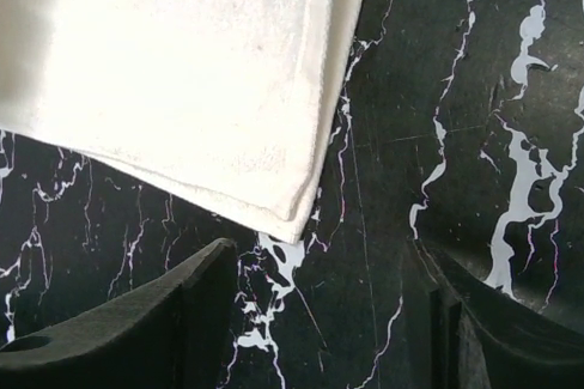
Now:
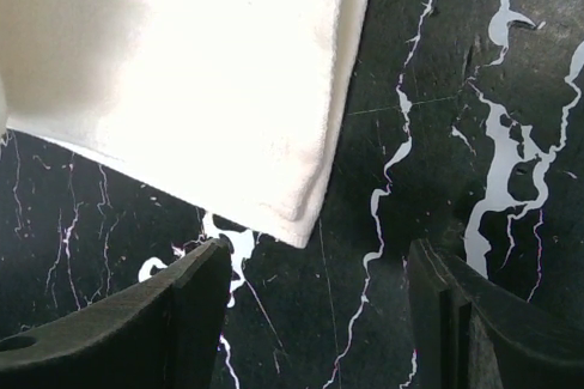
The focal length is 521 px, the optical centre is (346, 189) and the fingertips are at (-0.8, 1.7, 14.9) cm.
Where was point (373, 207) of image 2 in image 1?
[412, 220]
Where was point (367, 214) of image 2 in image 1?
[407, 226]
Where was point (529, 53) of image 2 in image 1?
[545, 89]
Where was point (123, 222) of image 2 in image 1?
[185, 236]
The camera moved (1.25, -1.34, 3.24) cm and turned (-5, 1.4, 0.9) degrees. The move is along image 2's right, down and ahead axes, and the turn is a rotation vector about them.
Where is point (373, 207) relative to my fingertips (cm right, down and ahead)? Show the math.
Match in image 1: (412, 220)
Lens distortion: small
Corrected for the turn = (412, 220) rotated by (5, -1.4, -0.9) degrees = (399, 174)
Disparity in y = 174 - 207 = -33 px
Pixels from centre = 174 - 189 = -15 px
Depth = (focal length * move down - pixels from centre * move ahead) / disparity = (521 * (-1.34) - (-15) * 3.24) / (-33) = (-698.14 - (-48.6)) / (-33) = -649.54 / (-33) = 19.7 cm
Right of the camera = (x - centre x) * depth / focal length = (373 - 346) * 19.7 / 521 = 1.0 cm
Down from the camera = (y - centre y) * depth / focal length = (207 - 189) * 19.7 / 521 = 0.7 cm
Offset = (right, down, depth) - fingertips = (1.0, 0.7, 19.7) - (-0.8, 1.7, 14.9) = (1.8, -1.0, 4.8) cm
Between the fingers? no
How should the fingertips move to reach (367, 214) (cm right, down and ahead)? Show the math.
Match in image 1: (407, 226)
Lens distortion: small
Corrected for the turn = (407, 226) rotated by (5, -1.4, -0.9) degrees = (394, 180)
Disparity in y = 180 - 214 = -34 px
Pixels from centre = 180 - 189 = -9 px
Depth = (focal length * move down - pixels from centre * move ahead) / disparity = (521 * (-1.34) - (-9) * 3.24) / (-34) = (-698.14 - (-29.16)) / (-34) = -668.98 / (-34) = 19.7 cm
Right of the camera = (x - centre x) * depth / focal length = (367 - 346) * 19.7 / 521 = 0.8 cm
Down from the camera = (y - centre y) * depth / focal length = (214 - 189) * 19.7 / 521 = 0.9 cm
Offset = (right, down, depth) - fingertips = (0.8, 0.9, 19.7) - (-0.8, 1.7, 14.9) = (1.6, -0.8, 4.8) cm
Between the fingers? no
